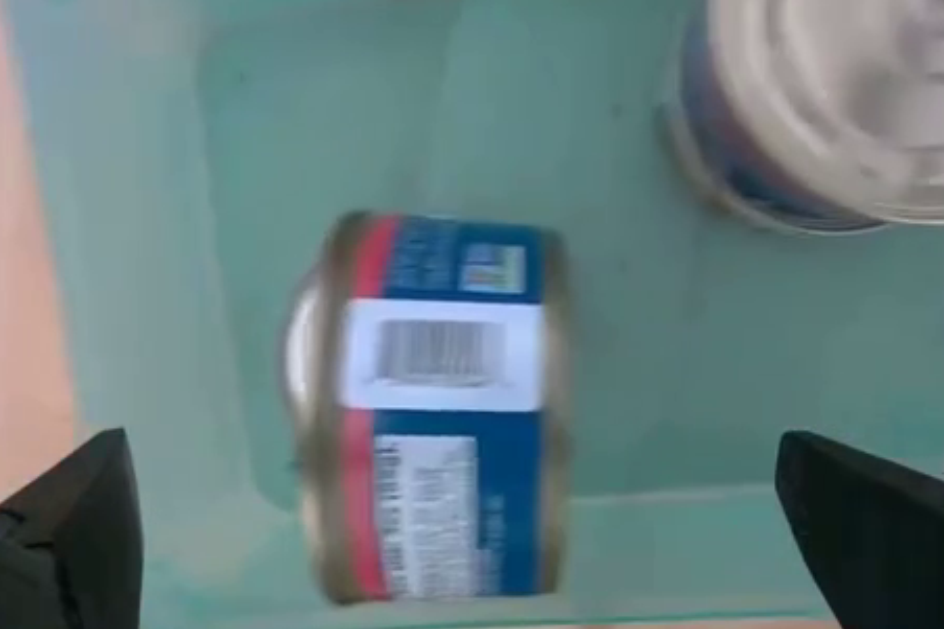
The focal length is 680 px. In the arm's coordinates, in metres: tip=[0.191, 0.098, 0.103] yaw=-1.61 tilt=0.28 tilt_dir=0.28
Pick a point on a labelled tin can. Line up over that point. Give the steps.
Labelled tin can: at (907, 90)
Where the gripper would land: (542, 433)
Offset right in the image ≈ 0.075 m
Offset up in the image ≈ 0.068 m
Image right, in the arm's axes = (cos(yaw), sin(yaw)) = (cos(-1.61), sin(-1.61)) = (-0.039, -0.999)
Image up, in the arm's axes = (-sin(yaw), cos(yaw)) = (0.999, -0.039)
Move = offset right · image right + offset up · image up = 0.075 · (-0.039, -0.999) + 0.068 · (0.999, -0.039) = (0.065, -0.078) m
Goal = tip + move = (0.191, 0.098) + (0.065, -0.078) = (0.256, 0.020) m
Distance to move = √(0.065² + (-0.078)²) = 0.102 m
Lined up to begin with (within 0.02 m)? 0.102 ≥ 0.02, so no
